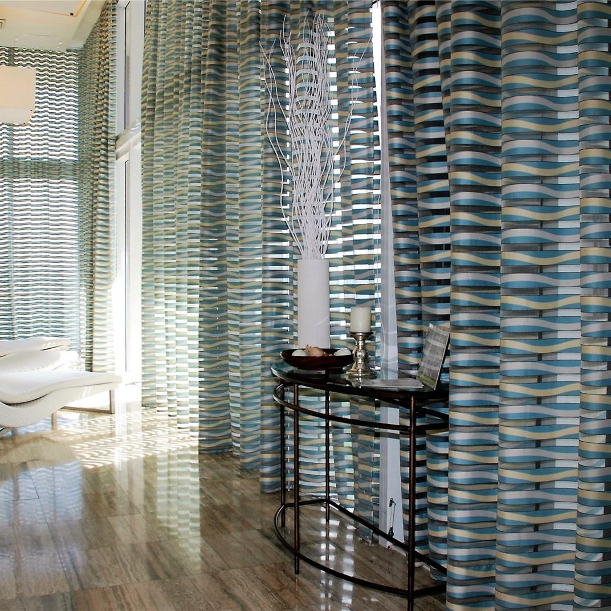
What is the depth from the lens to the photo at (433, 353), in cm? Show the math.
Edge pixels: (441, 324), (426, 386)
True size parallel to the image plane ≈ 24.1 cm
Apparent size = √((441 − 426)² + (386 − 324)²) = 64 px
Focal length ≈ 680 px
Distance = focal length × true size ÷ apparent size = 680 × 24.1 ÷ 64 = 256.1 cm
